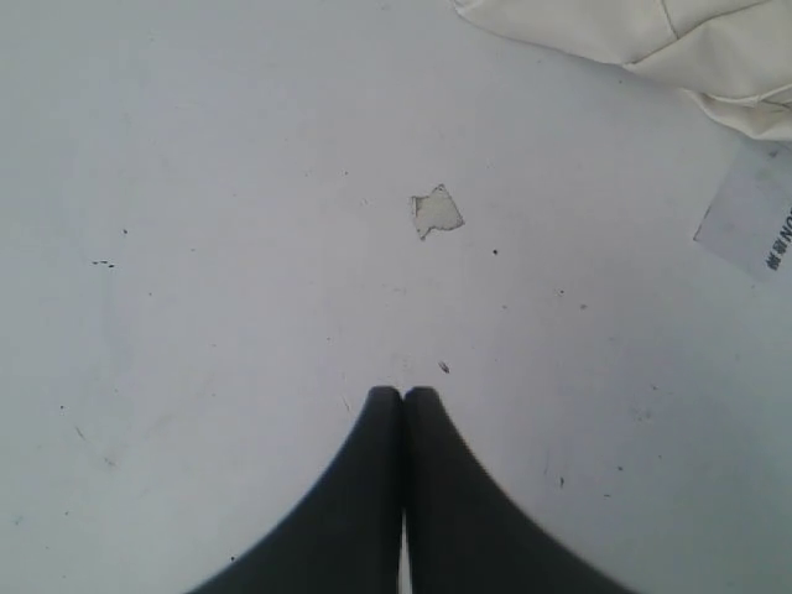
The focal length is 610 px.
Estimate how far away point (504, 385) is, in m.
0.233
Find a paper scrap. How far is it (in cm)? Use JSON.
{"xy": [436, 214], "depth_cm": 26.0}
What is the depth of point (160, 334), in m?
0.240
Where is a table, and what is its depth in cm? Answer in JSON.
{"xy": [187, 248], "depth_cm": 25.3}
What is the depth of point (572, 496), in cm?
21.9
